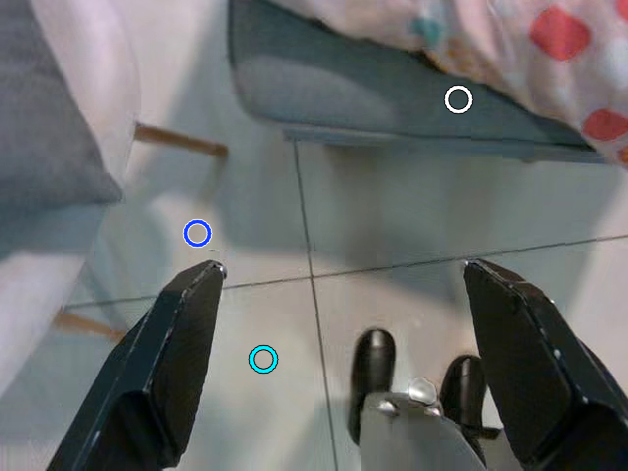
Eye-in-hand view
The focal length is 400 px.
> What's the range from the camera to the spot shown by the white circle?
13.0 inches
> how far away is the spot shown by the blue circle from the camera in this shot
28.4 inches
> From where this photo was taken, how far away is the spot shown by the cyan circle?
27.4 inches
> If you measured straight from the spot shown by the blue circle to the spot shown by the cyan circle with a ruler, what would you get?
9.9 inches
